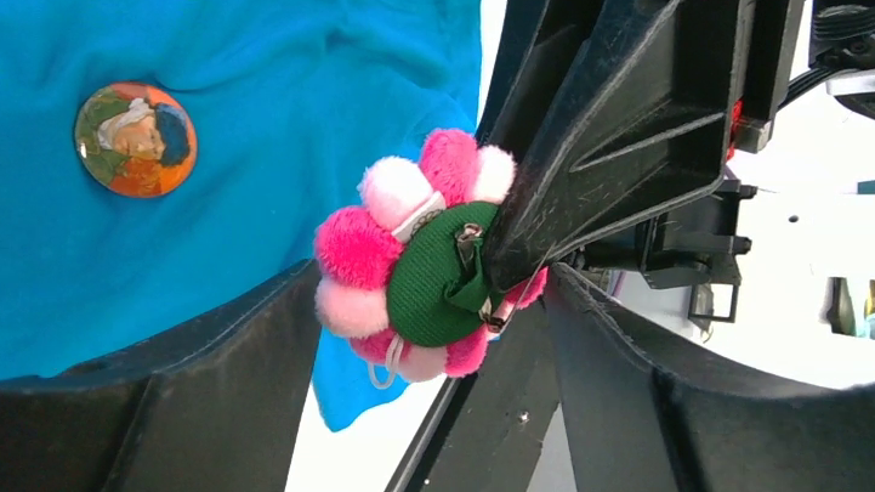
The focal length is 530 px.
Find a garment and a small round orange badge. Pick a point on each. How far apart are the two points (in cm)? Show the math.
Garment: pixel (302, 32), depth ≈ 24.6 cm
Small round orange badge: pixel (135, 129), depth ≈ 19.5 cm
Gap across the image ≈ 7.2 cm
Depth gap = 24.6 - 19.5 = 5.1 cm
Total distance = √(gap across the image² + depth gap²) = √(7.2² + 5.1²) = 8.8 cm
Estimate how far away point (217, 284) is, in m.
0.226
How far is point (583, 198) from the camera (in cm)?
14.4
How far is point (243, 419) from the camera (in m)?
0.093
